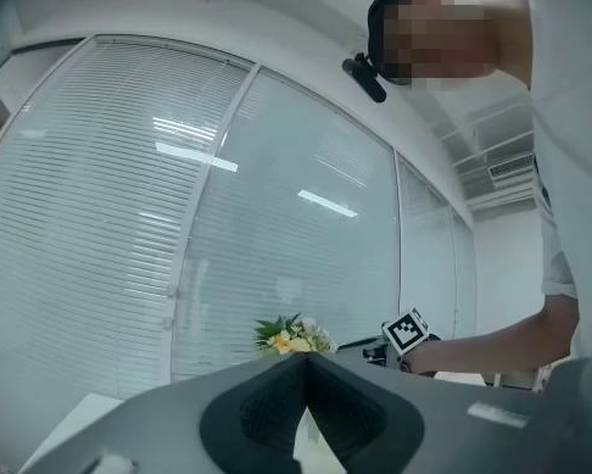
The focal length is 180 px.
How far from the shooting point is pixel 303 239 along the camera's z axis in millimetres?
738

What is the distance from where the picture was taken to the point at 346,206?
0.877 meters

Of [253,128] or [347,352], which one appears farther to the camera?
[253,128]

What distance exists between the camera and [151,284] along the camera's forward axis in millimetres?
456

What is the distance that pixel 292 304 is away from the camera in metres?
0.657

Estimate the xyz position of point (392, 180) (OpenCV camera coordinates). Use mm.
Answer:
(639, -390, 1130)

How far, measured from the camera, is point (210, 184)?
0.616 metres

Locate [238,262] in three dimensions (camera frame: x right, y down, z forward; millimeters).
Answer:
(-196, 84, 605)

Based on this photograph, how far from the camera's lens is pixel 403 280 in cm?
96.2

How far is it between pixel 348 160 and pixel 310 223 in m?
0.478

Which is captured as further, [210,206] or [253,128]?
[253,128]

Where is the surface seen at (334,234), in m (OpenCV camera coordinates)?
(0.170, -0.013, 0.808)

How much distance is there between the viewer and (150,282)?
0.456 metres

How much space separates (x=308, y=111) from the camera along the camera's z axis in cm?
92.9

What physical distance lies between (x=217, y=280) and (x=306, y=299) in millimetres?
336

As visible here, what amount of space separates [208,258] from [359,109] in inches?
53.03

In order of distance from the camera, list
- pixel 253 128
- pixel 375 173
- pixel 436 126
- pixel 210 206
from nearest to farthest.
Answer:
1. pixel 210 206
2. pixel 253 128
3. pixel 375 173
4. pixel 436 126

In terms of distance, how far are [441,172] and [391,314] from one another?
1.767 m

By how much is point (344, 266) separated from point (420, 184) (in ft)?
3.743

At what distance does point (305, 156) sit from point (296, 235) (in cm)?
38.9

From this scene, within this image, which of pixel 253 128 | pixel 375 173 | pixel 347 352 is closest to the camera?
pixel 347 352

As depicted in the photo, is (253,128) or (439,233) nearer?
(253,128)

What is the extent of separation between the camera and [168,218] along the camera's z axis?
52.3 centimetres
